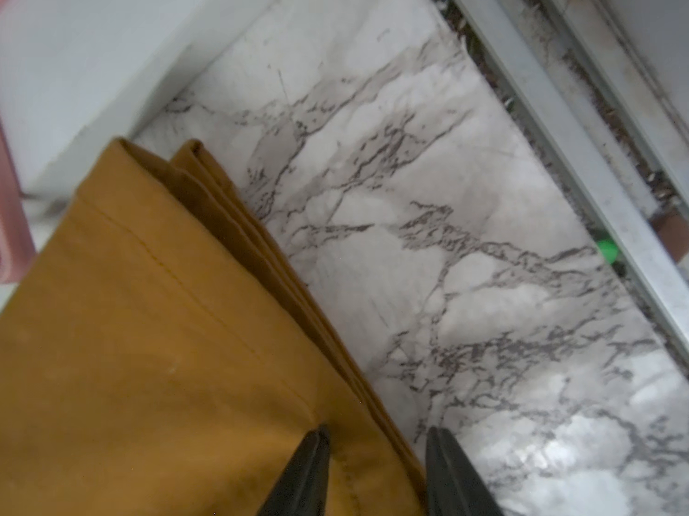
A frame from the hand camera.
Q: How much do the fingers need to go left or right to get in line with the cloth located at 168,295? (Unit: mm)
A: 71 left
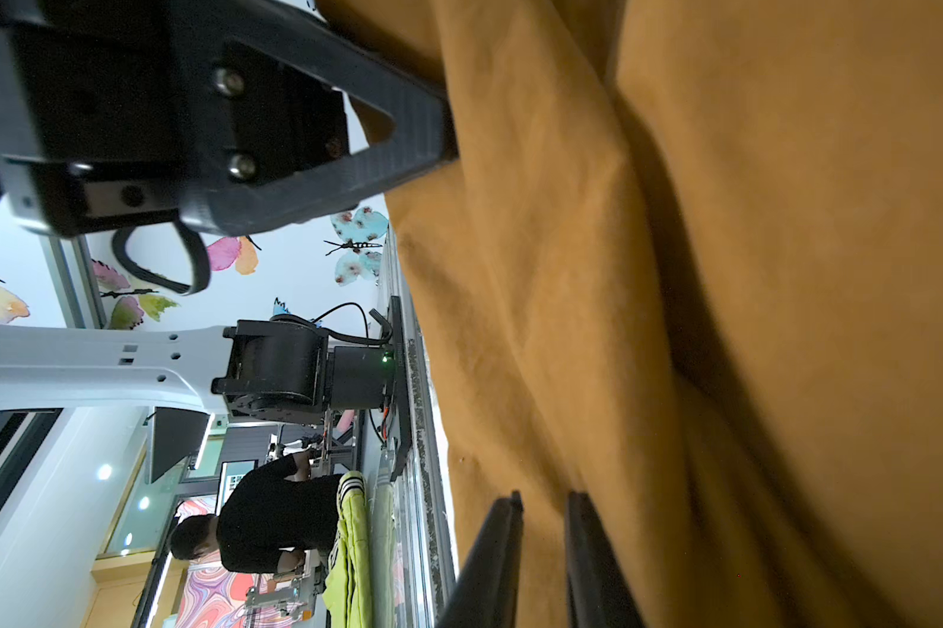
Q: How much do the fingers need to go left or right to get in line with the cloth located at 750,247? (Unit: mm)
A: 28 right
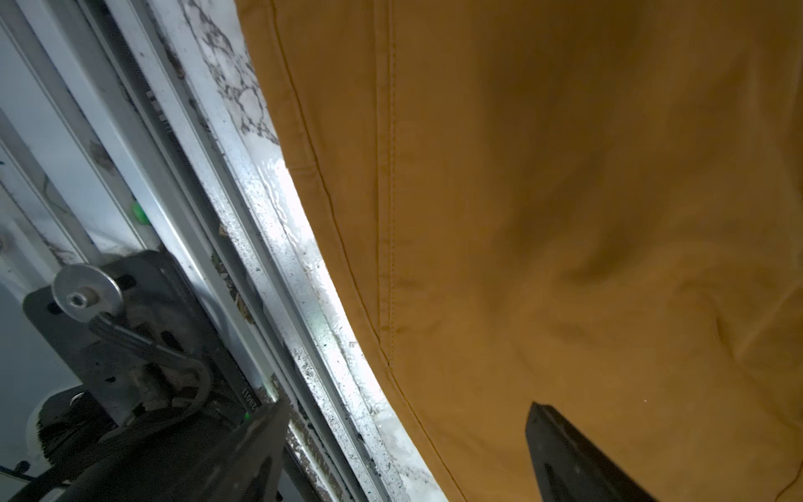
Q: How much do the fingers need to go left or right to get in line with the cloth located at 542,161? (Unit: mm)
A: 58 right
